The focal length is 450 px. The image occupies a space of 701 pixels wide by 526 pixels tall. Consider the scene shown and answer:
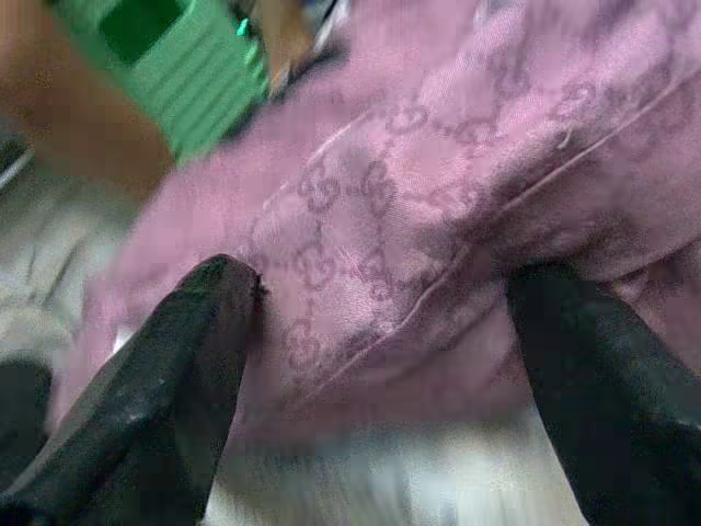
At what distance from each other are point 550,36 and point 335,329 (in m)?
0.068

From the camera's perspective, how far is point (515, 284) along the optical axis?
0.292 ft

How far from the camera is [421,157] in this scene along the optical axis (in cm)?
8.3

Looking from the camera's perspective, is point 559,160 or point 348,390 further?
point 348,390

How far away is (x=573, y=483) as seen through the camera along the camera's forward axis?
7.5 cm

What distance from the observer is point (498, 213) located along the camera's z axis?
0.074 m

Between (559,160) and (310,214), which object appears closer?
(559,160)

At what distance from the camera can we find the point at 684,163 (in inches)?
2.93

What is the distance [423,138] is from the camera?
85mm

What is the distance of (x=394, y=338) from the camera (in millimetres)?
87

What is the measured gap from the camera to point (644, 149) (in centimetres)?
7.3

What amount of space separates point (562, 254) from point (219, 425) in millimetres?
68

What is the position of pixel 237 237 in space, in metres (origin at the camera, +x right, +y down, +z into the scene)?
(-0.032, -0.006, 0.126)

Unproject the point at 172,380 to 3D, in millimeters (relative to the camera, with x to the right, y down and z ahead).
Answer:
(-24, 17, 61)

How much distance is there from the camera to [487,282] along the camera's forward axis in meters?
0.086

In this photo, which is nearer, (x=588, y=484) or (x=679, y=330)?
(x=588, y=484)

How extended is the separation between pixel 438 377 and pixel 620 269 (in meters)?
0.043

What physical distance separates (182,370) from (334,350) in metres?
0.036

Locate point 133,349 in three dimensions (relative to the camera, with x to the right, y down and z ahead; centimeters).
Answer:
(-3.1, 1.3, 6.4)
